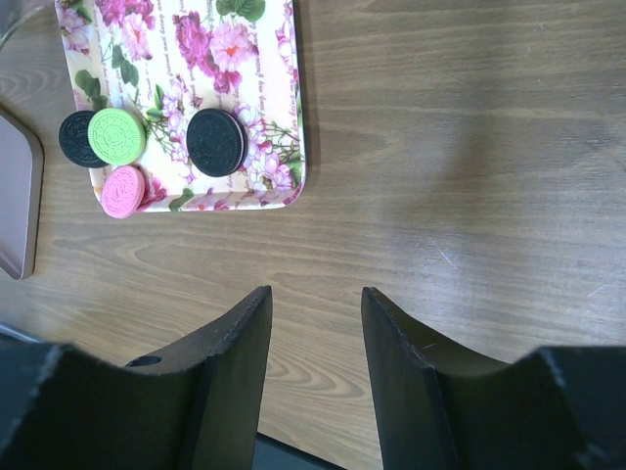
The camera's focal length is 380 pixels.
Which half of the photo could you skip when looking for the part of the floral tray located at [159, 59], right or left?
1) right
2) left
1) right
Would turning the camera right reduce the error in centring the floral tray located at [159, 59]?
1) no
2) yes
1) no
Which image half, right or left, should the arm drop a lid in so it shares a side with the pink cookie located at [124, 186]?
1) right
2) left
2) left
